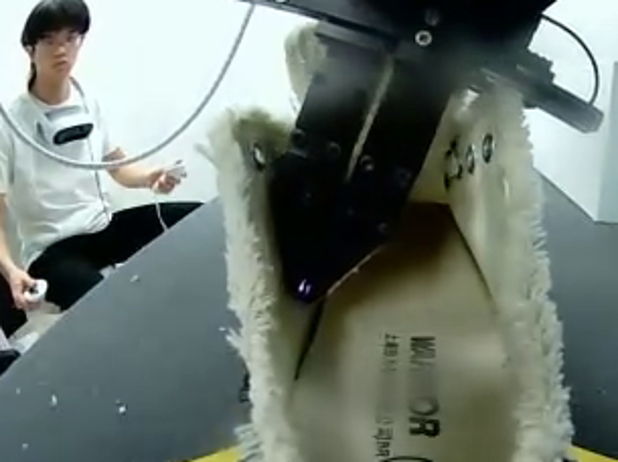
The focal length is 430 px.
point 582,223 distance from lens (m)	0.299
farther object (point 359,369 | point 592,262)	point 592,262
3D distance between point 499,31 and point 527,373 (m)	0.096
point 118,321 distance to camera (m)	0.223
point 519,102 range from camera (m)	0.115
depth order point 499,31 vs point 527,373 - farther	point 499,31
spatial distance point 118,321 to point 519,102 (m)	0.221
